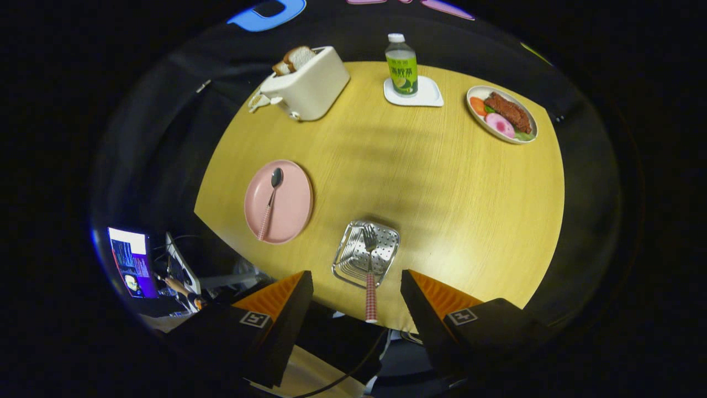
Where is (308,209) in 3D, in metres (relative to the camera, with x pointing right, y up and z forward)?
(-0.097, -0.008, 0.344)

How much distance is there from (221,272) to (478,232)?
5.846ft

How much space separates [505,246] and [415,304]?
278mm

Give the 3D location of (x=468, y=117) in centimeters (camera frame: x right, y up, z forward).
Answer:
(25.1, 23.3, 30.9)

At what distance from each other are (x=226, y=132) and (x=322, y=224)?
62.2 cm

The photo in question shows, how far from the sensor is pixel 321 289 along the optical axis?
34.0 cm

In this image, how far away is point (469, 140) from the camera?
0.302m

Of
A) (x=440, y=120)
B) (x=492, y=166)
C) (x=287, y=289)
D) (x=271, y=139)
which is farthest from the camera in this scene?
(x=271, y=139)

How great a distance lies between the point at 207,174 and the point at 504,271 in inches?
37.30

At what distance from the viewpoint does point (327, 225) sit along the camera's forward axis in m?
0.353

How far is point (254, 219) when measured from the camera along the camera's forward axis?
40.0cm

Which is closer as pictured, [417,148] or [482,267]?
[482,267]

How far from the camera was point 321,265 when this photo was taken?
34.6 centimetres

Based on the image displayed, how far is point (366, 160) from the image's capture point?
0.353 m

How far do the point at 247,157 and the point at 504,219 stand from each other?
2.191ft

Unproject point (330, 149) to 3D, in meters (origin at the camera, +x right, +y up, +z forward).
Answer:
(-0.061, 0.144, 0.380)

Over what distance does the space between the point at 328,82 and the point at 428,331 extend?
511mm

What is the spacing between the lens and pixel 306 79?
274 mm

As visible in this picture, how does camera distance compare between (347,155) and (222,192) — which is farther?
(222,192)

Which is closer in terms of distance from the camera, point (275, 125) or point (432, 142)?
point (432, 142)

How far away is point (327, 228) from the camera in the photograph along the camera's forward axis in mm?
353

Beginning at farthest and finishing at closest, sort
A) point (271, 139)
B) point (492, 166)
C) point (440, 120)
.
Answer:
point (271, 139) → point (440, 120) → point (492, 166)

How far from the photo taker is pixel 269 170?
398 mm
